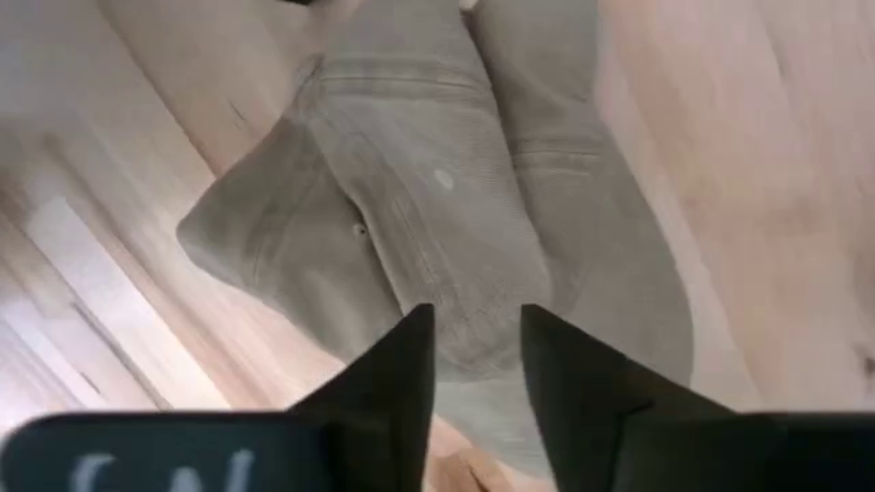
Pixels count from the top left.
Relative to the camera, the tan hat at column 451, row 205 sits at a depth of 17.6 cm.
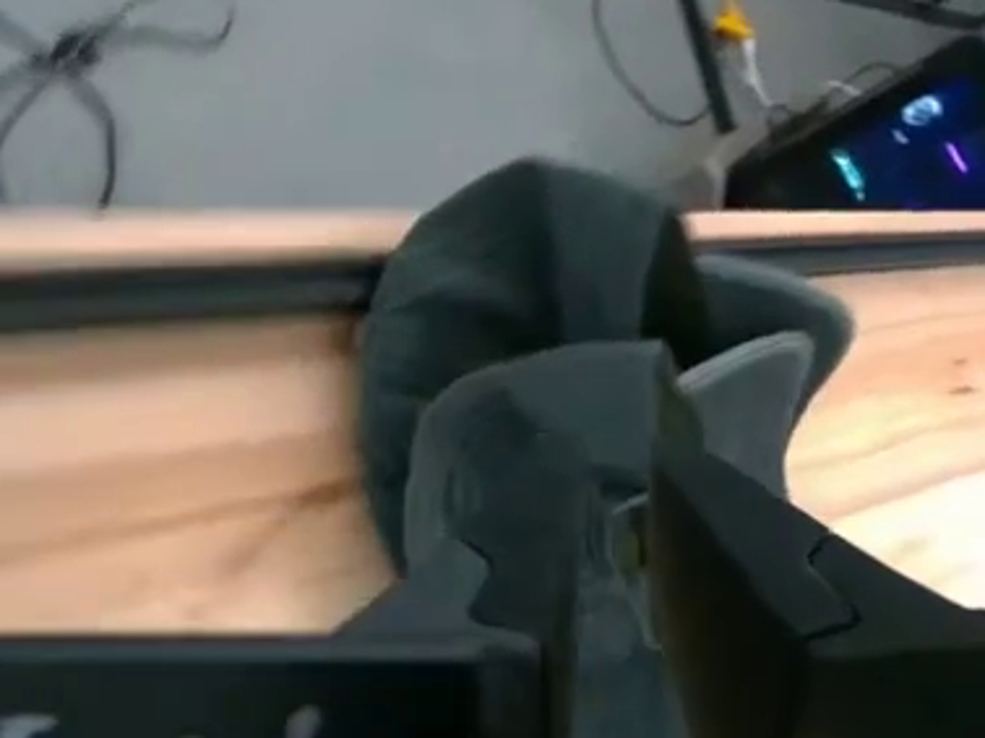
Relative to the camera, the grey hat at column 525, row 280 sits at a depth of 30.8 cm.
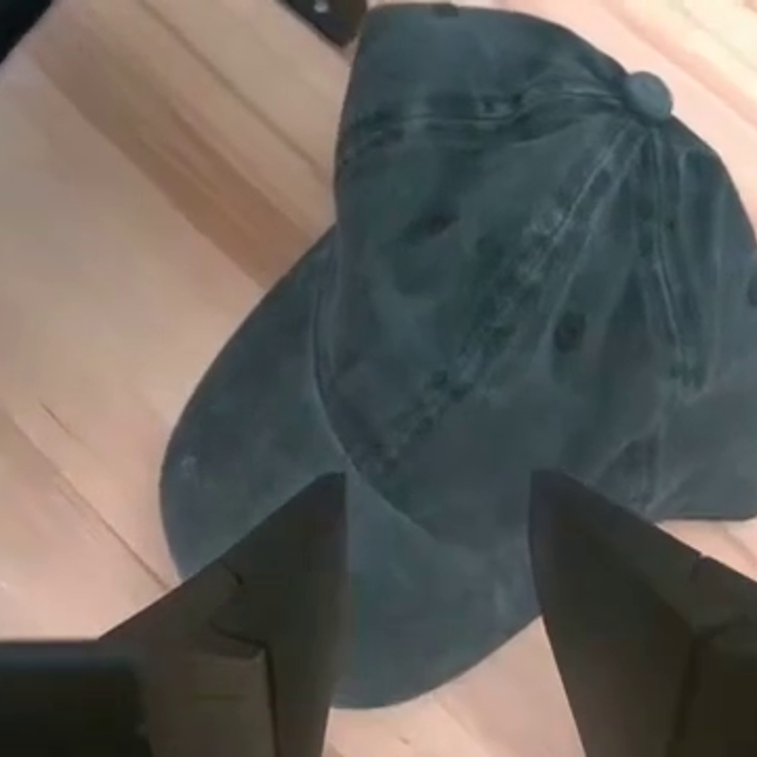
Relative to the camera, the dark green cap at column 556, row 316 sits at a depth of 19.1 cm.
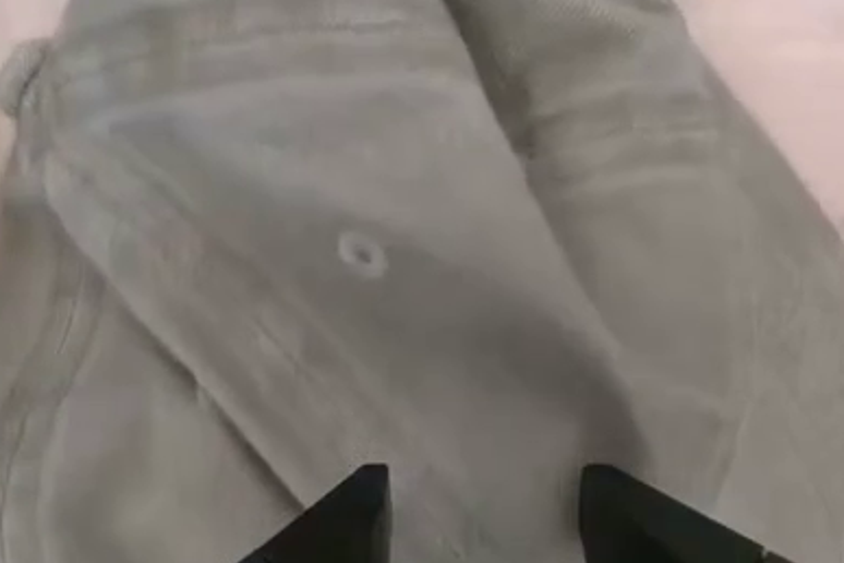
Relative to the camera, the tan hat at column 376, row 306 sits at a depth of 12.1 cm.
